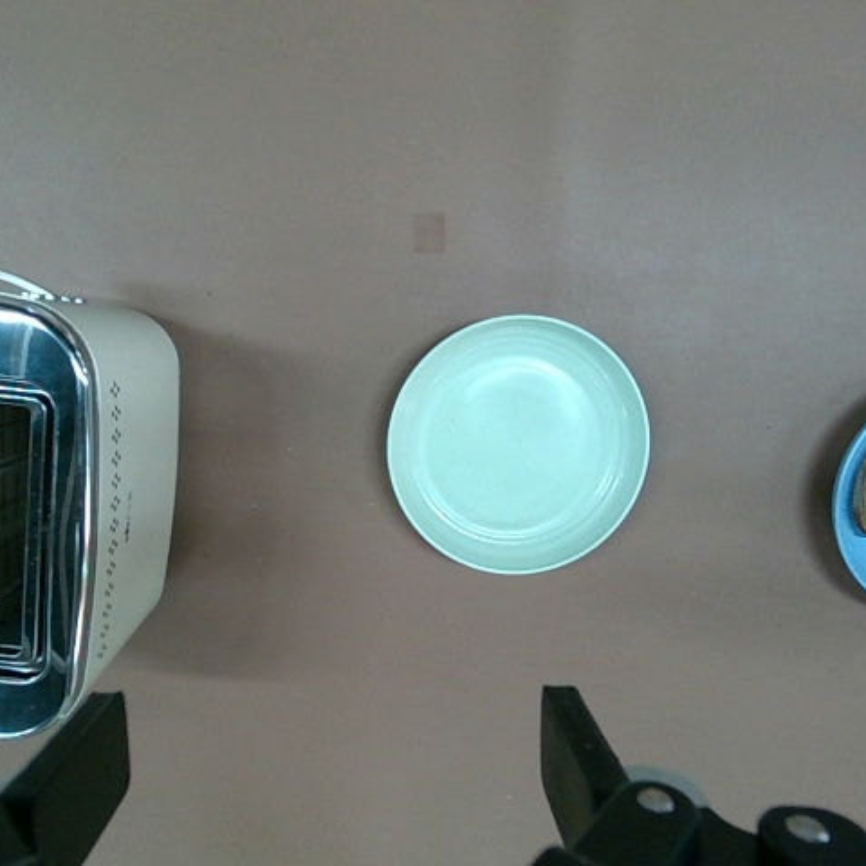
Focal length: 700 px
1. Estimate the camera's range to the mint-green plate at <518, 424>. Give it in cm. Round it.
About 54 cm.
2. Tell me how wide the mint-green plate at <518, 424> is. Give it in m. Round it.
Roughly 0.20 m.
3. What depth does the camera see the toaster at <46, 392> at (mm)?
Approximately 355 mm.
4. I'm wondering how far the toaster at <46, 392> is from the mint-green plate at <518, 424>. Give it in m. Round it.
That's roughly 0.33 m.
